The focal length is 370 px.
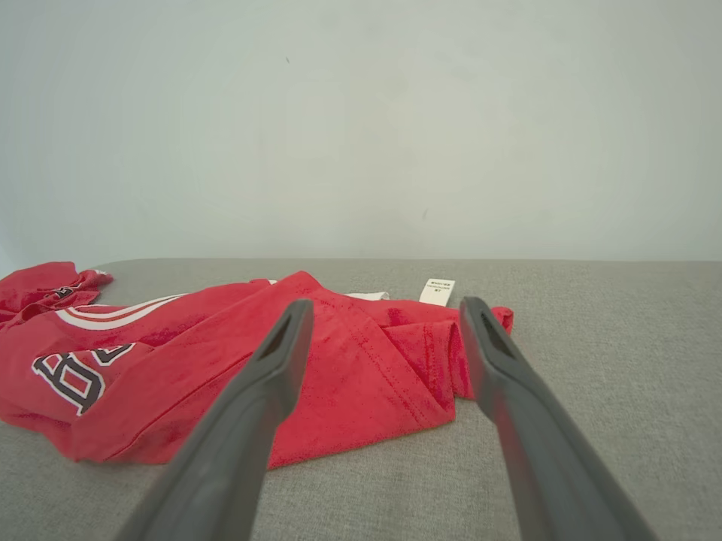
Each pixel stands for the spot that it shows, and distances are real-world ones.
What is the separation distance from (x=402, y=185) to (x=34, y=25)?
0.71 m

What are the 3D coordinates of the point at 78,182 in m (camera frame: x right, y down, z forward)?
(-0.582, -0.180, 0.818)

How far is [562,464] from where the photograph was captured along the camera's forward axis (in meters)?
0.06

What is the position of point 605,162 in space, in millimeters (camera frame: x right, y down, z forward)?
(335, -149, 477)

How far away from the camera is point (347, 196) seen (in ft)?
2.06

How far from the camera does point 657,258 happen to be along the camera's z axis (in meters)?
0.50

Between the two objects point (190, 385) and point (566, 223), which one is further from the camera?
point (566, 223)

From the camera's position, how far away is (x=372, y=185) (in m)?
0.61

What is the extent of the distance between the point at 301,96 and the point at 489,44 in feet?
0.92

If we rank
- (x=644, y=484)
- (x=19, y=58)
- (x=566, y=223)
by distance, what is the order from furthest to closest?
(x=19, y=58), (x=566, y=223), (x=644, y=484)

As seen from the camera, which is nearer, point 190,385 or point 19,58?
point 190,385

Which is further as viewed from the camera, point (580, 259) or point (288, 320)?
point (580, 259)

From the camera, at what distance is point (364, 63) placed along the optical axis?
0.53 meters

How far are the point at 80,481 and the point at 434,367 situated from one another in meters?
0.24

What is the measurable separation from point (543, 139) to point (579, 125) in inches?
1.85

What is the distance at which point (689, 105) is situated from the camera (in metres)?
0.42

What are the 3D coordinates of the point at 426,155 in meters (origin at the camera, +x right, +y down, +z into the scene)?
(0.099, -0.172, 0.558)

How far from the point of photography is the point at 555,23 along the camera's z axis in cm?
43.9

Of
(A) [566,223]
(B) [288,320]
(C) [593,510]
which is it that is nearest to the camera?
(C) [593,510]

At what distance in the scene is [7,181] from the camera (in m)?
0.89

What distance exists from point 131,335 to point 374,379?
0.23 metres

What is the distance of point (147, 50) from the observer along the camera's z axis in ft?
2.10

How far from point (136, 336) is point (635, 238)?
2.056 ft
